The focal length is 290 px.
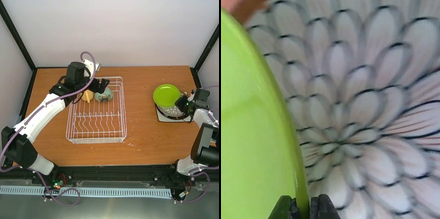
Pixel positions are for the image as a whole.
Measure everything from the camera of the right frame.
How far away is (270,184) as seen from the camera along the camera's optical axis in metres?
0.11

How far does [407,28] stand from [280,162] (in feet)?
0.30

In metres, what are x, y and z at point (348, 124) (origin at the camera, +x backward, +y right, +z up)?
(-0.161, 0.009, -0.008)

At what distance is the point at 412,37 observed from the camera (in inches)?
5.70

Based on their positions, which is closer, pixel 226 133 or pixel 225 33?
pixel 225 33

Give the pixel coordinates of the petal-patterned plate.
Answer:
[410, 145]

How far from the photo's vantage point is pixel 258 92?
10.8 cm

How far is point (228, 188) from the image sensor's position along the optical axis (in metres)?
0.13

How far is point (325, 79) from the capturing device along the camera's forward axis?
17.1 centimetres

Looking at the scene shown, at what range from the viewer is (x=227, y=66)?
0.12 m

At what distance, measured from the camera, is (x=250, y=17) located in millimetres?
177

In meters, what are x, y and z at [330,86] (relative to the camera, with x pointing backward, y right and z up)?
(-0.169, 0.000, 0.013)

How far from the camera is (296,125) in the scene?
0.18 metres

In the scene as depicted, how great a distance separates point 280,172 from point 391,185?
0.209ft

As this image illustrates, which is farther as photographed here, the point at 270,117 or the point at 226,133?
the point at 226,133

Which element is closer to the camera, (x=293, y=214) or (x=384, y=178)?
(x=293, y=214)

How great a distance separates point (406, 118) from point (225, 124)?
8.7 cm

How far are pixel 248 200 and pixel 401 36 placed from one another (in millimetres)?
108
